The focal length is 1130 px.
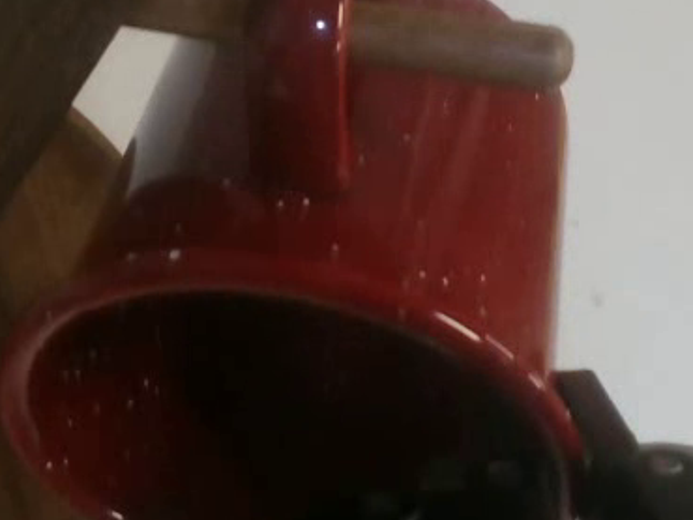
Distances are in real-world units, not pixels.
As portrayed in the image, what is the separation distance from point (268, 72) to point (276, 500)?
0.10m

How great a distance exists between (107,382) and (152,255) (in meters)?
0.06

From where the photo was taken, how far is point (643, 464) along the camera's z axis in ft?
0.46

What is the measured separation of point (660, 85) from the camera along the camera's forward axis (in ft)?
1.60

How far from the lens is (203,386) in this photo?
8.48 inches

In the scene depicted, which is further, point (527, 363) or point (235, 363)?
point (235, 363)

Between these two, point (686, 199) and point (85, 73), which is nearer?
point (85, 73)

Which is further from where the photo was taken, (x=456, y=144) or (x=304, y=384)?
(x=304, y=384)

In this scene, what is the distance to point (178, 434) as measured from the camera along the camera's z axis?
0.685ft

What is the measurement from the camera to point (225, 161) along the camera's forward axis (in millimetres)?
151

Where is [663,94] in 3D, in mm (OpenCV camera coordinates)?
(136, -71, 487)

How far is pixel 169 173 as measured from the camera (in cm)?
15.5

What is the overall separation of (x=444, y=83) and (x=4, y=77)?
0.07 metres

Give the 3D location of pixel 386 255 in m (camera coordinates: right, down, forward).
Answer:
(0.005, -0.001, 0.143)

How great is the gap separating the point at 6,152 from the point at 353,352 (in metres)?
0.08

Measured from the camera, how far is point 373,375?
0.718 ft

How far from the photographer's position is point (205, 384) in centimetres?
21.6

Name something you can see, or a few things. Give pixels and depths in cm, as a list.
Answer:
- brown wooden mug tree (21, 47): 16.2 cm
